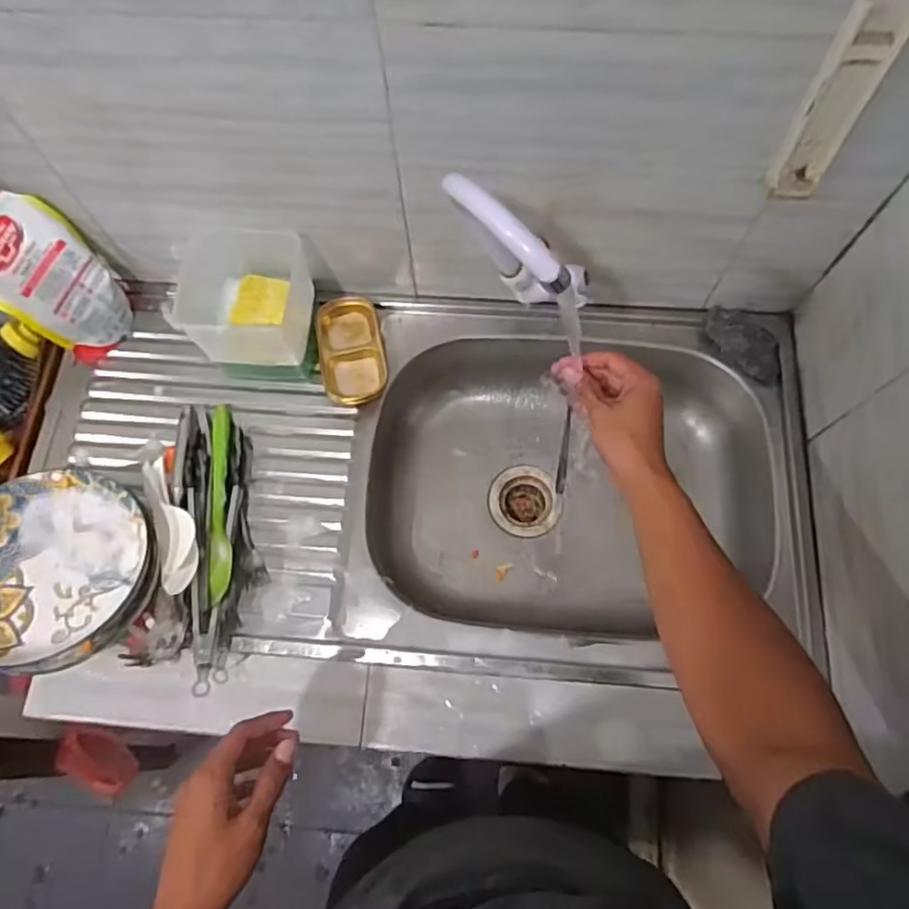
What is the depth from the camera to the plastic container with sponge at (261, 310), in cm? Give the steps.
Opposite edges: (163, 307), (314, 307)
Physical span across the line of sight ≈ 19.5 cm
Apparent span = 314 − 163 = 151 px
Focal length ≈ 640 px
Depth = focal length × physical span / apparent span = 640 × 19.5 / 151 = 82.6 cm
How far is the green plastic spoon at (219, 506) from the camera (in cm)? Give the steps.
Opposite edges: (220, 406), (220, 601)
Physical span across the line of sight ≈ 23.9 cm
Apparent span = 601 − 406 = 195 px
Depth = focal length × physical span / apparent span = 640 × 23.9 / 195 = 78.4 cm
